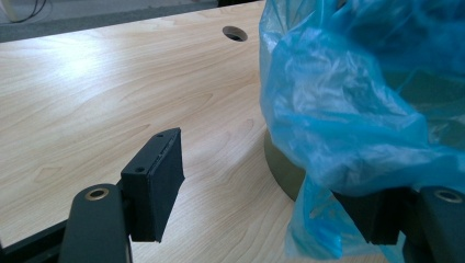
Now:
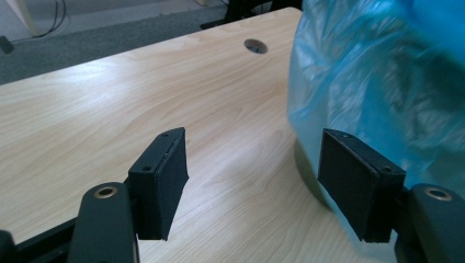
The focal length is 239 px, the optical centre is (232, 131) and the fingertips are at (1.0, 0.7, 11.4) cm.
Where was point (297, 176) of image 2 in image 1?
[266, 168]
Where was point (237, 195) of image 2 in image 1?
[197, 185]
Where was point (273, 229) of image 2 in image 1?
[233, 223]
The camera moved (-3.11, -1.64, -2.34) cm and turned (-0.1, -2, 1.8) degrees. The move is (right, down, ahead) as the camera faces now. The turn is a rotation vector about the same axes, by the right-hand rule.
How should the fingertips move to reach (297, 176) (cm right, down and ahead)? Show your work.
In image 1: (266, 168)
Lens distortion: small
With the camera's turn undone = (266, 168) rotated by (0.1, 2, -1.8) degrees = (276, 167)
Parallax in x = 276 - 297 = -21 px
Pixels from centre = 276 - 232 = 44 px
Depth = (focal length * move right - pixels from centre * move ahead) / parallax = (239 * (-3.11) - 44 * (-2.34)) / (-21) = (-743.29 - (-102.96)) / (-21) = -640.33 / (-21) = 30.5 cm
Right of the camera = (x - centre x) * depth / focal length = (297 - 232) * 30.5 / 239 = 8.3 cm
Down from the camera = (y - centre y) * depth / focal length = (176 - 131) * 30.5 / 239 = 5.7 cm
From the fingertips = (right, down, depth) - fingertips = (8.3, 5.7, 30.5) - (1.0, 0.7, 11.4) = (7.3, 5.0, 19.1) cm
If I closed now, would that point be between the fingertips? no
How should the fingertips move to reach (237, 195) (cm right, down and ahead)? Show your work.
In image 1: (197, 185)
Lens distortion: small
With the camera's turn undone = (197, 185) rotated by (0.1, 2, -1.8) degrees = (207, 185)
Parallax in x = 207 - 237 = -30 px
Pixels from centre = 207 - 232 = -25 px
Depth = (focal length * move right - pixels from centre * move ahead) / parallax = (239 * (-3.11) - (-25) * (-2.34)) / (-30) = (-743.29 - 58.5) / (-30) = -801.79 / (-30) = 26.7 cm
Right of the camera = (x - centre x) * depth / focal length = (237 - 232) * 26.7 / 239 = 0.6 cm
Down from the camera = (y - centre y) * depth / focal length = (195 - 131) * 26.7 / 239 = 7.1 cm
From the fingertips = (right, down, depth) - fingertips = (0.6, 7.1, 26.7) - (1.0, 0.7, 11.4) = (-0.4, 6.4, 15.3) cm
If I closed now, would that point be between the fingertips? no
